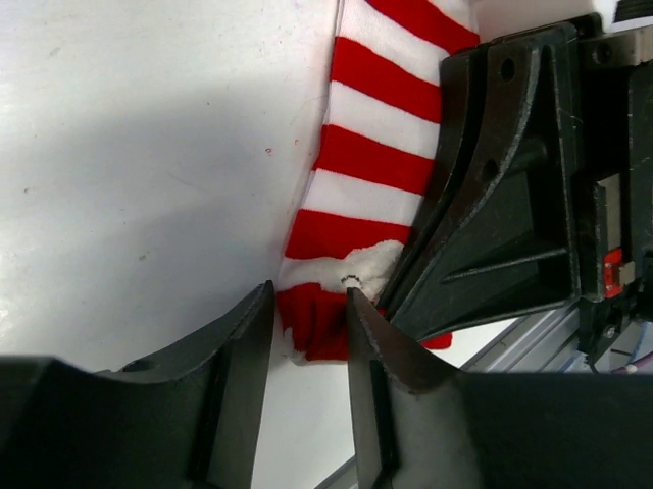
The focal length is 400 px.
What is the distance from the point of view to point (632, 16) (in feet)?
0.421

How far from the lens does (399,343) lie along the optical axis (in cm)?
9.2

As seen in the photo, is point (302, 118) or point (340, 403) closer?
point (302, 118)

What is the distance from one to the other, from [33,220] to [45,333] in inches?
1.31

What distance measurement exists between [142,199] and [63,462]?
0.100m

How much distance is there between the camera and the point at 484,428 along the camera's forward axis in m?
0.031

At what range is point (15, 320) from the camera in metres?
0.110

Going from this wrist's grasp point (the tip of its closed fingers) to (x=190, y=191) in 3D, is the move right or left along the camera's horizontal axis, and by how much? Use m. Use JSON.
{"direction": "left", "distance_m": 0.038}

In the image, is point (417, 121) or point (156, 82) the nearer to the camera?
point (156, 82)

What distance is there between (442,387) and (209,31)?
12.9 cm

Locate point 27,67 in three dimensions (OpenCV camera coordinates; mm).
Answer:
(-76, -46, 101)

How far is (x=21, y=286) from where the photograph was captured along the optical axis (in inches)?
4.30

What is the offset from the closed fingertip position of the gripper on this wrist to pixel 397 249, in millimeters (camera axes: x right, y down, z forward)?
(38, -17, 25)

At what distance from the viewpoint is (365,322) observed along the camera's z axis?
10.7 cm

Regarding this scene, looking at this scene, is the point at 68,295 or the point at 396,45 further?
the point at 396,45

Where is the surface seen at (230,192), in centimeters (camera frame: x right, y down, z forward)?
(-3.3, -1.9, 13.9)

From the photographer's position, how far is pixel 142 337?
13.1cm

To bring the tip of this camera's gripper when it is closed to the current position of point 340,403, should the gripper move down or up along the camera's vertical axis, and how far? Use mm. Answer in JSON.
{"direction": "down", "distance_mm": 57}

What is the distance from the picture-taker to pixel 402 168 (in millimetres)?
172

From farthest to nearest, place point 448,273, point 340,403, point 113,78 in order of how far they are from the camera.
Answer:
point 340,403
point 448,273
point 113,78

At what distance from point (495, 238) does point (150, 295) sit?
128 millimetres

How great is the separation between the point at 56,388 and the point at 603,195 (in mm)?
157

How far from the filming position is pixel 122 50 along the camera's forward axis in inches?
4.40

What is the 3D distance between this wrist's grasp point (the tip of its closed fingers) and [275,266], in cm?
1.8

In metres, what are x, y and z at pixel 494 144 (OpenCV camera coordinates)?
(0.059, -0.036, 0.138)

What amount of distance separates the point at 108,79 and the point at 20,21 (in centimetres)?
2.1

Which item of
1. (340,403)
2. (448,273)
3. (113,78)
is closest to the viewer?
(113,78)
